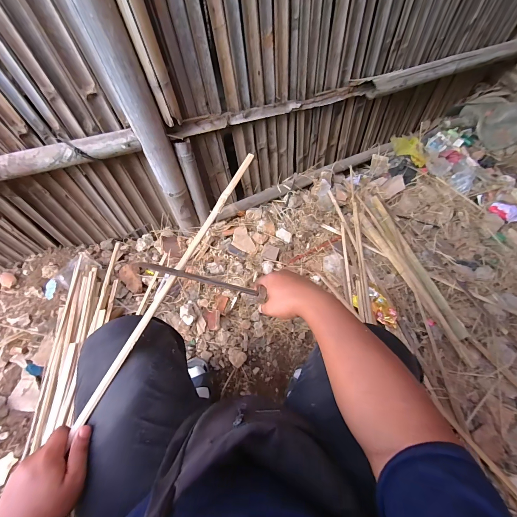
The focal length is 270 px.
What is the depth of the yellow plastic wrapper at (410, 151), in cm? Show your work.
Edge pixels: (391, 138), (425, 167)
Physical size ≈ 19.4 cm
Apparent size = sqrt((425 - 391)^2 + (167 - 138)^2) = 45 px
Depth = focal length * physical size / apparent size = 270 * 19.4 / 45 = 116.4 cm
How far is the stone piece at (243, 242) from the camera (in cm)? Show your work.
Edge pixels: (236, 227), (251, 255)
Physical size ≈ 11.2 cm
Apparent size = sqrt((251 - 236)^2 + (255 - 227)^2) = 32 px
Depth = focal length * physical size / apparent size = 270 * 11.2 / 32 = 94.5 cm
